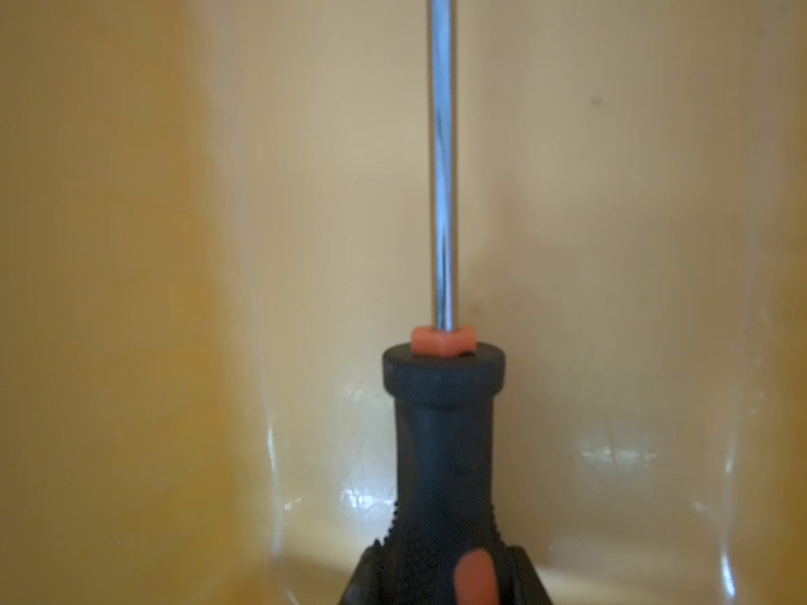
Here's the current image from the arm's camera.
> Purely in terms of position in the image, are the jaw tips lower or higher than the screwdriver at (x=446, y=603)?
higher
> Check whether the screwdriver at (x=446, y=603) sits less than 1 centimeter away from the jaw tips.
no
